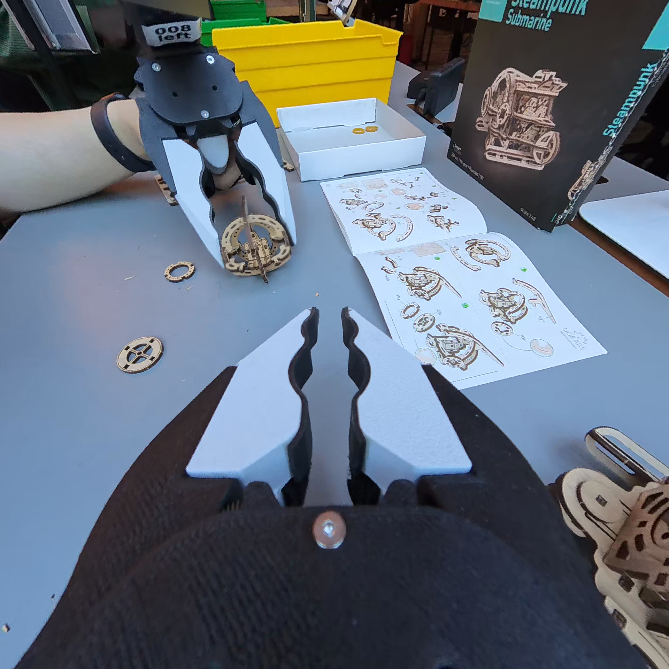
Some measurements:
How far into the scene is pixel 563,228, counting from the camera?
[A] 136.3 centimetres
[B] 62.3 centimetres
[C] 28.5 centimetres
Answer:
[C]
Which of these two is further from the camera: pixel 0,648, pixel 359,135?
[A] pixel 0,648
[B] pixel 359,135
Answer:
[B]
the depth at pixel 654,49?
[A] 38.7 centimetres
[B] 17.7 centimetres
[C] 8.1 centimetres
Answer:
[B]
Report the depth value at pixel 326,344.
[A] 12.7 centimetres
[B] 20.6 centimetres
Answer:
[B]
